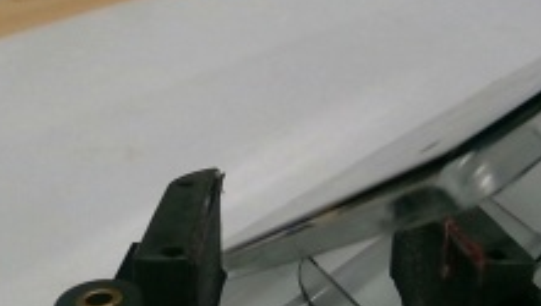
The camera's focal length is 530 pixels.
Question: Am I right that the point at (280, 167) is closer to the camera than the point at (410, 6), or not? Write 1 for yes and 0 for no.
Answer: 1

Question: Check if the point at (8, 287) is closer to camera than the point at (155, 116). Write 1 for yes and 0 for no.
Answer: 1

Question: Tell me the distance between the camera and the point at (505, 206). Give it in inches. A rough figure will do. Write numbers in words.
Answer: Eleven inches

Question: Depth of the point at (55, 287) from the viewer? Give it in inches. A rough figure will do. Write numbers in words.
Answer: Eight inches

